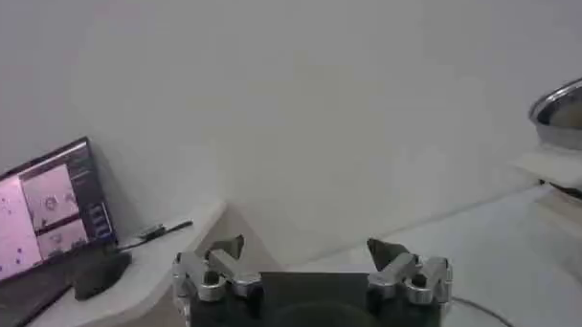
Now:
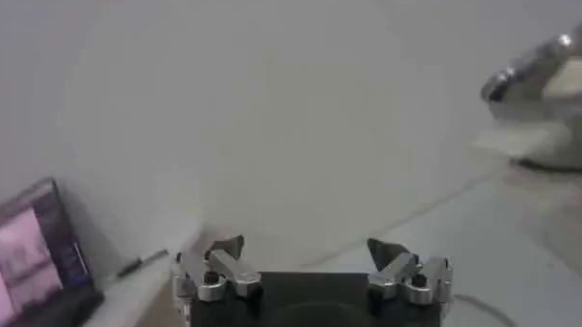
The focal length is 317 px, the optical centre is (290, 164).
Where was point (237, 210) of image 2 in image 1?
[260, 192]
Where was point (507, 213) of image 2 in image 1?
[529, 231]
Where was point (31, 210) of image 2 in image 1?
[64, 166]
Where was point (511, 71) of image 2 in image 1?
[562, 92]
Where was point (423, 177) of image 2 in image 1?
[447, 183]
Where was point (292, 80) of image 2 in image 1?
[332, 72]
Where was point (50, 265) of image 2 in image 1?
[77, 219]
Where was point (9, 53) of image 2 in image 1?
[59, 10]
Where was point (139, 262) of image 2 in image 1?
[162, 230]
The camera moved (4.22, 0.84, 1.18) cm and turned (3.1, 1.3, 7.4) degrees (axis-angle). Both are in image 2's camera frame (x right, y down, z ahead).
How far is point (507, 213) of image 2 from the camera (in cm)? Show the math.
Same point in image 1: (529, 231)
Lens distortion: small
Corrected for the turn = (529, 231) rotated by (-3.1, -1.3, -7.4) degrees = (528, 217)
Shift in x = 528 - 507 = 21 px
Pixels from centre = 528 - 290 = 238 px
Depth = (focal length * move right - pixels from centre * move ahead) / shift = (317 * 4.22 - 238 * 1.18) / 21 = (1337.74 - 280.84) / 21 = 1056.9 / 21 = 50.3 cm
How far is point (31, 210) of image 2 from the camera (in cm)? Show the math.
Same point in image 1: (64, 166)
Lens distortion: small
Corrected for the turn = (64, 166) rotated by (-3.1, -1.3, -7.4) degrees = (55, 214)
Shift in x = 55 - 31 = 24 px
Pixels from centre = 55 - 290 = -235 px
Depth = (focal length * move right - pixels from centre * move ahead) / shift = (317 * 4.22 - (-235) * 1.18) / 24 = (1337.74 - (-277.3)) / 24 = 1615.04 / 24 = 67.3 cm
